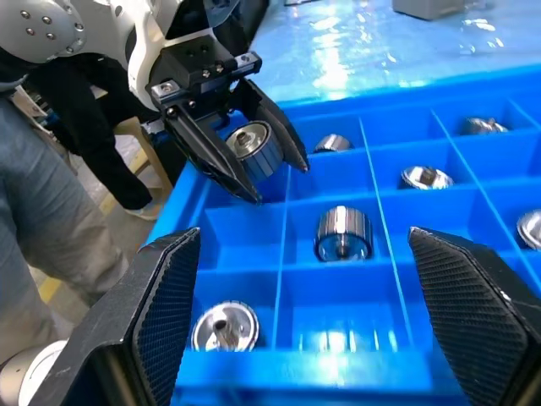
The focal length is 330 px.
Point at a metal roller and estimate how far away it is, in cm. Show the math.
Pixel: (344, 237)
Edges: (316, 233), (372, 233)
Apparent span = 372 - 316 = 56 px
Real span ≈ 3.1 cm
Depth = focal length × real span / apparent span = 330 × 3.1 / 56 = 18.3 cm
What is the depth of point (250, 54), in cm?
21.3
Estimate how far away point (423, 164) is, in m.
0.226
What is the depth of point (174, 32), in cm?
18.7
